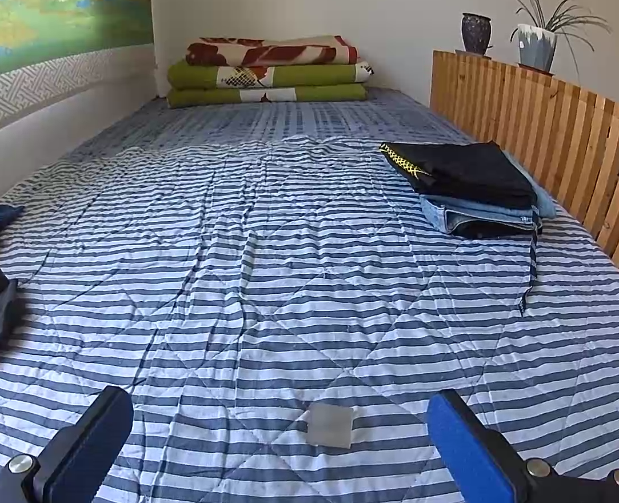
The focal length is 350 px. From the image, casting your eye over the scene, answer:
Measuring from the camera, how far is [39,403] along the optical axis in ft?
0.817

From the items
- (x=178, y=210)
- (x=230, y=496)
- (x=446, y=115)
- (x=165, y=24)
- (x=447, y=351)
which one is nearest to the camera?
(x=230, y=496)

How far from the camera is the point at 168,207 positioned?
56.9cm

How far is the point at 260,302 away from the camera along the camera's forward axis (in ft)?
1.224

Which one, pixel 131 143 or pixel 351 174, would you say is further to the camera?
pixel 131 143

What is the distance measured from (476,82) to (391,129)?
0.360m

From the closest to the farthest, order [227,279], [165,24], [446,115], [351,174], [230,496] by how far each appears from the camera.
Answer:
[230,496], [227,279], [351,174], [446,115], [165,24]

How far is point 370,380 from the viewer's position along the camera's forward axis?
0.947 feet

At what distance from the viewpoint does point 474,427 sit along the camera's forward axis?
0.264ft

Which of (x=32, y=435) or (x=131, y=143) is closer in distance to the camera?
(x=32, y=435)

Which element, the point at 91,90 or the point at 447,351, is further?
the point at 91,90

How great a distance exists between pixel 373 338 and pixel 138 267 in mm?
310

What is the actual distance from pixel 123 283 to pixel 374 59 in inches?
68.87

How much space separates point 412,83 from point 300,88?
74.6 centimetres

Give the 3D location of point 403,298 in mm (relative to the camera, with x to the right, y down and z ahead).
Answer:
(104, 50, 376)

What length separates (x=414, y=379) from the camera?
0.288m

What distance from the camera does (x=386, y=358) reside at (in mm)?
308

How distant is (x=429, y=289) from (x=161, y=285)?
12.42 inches

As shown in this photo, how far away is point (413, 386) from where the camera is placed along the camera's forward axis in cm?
28.1

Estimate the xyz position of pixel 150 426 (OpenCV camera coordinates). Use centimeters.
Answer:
(-12.9, 14.2, 24.4)

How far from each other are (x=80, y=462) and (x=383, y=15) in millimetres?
2003

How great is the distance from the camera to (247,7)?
149.3cm

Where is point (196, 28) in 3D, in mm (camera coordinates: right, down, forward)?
(-552, -1202, 1533)
